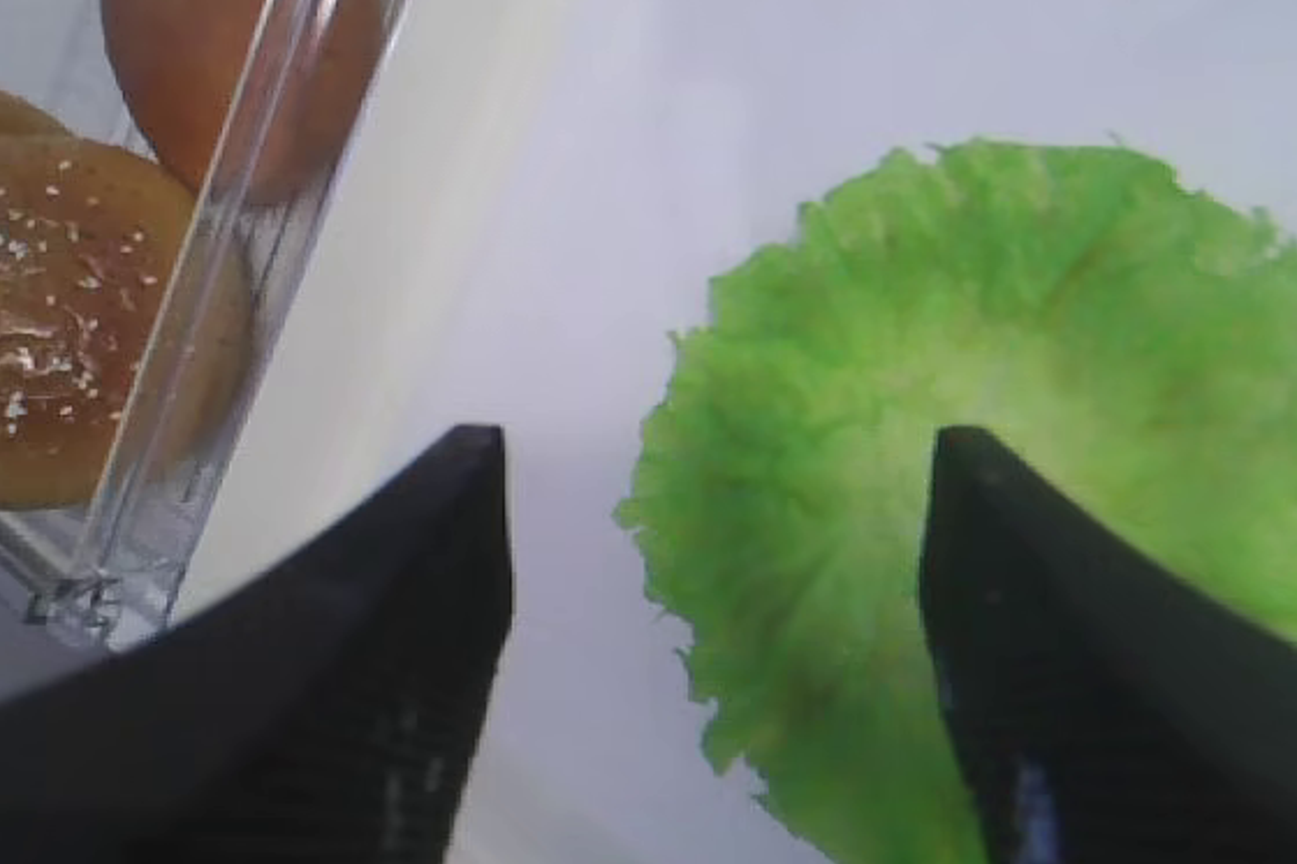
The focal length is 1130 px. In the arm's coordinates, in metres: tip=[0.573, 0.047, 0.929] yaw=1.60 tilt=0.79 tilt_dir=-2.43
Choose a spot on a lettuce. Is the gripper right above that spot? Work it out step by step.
Lettuce: at (1071, 302)
Spot straight below the gripper: (981, 512)
Error right in the image ≈ 0.023 m
Error up in the image ≈ 0.030 m
Image right, in the arm's axes = (cos(yaw), sin(yaw)) = (cos(1.60), sin(1.60)) = (-0.029, 1.000)
Image up, in the arm's axes = (-sin(yaw), cos(yaw)) = (-1.000, -0.029)
Move = error right × image right + error up × image up = 0.023 × (-0.029, 1.000) + 0.030 × (-1.000, -0.029) = (-0.031, 0.022) m
Goal = tip + move = (0.573, 0.047) + (-0.031, 0.022) = (0.542, 0.069) m
Length of the move = √((-0.031)² + 0.022²) = 0.038 m
Lined up (within 0.02 m)? 0.038 ≥ 0.02, so no
